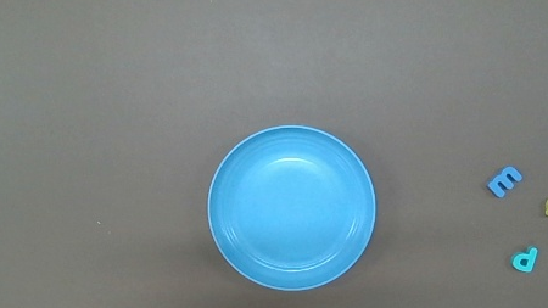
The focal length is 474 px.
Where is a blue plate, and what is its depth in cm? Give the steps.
Location: (292, 208)
Edges: (207, 208), (375, 208)
Span in pixels = 375 − 207 = 168 px
True span ≈ 19.7 cm
Depth = focal length × true span ÷ span in pixels = 474 × 19.7 ÷ 168 = 55.6 cm
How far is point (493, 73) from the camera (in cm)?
54.7
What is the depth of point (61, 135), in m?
0.577
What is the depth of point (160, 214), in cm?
58.5
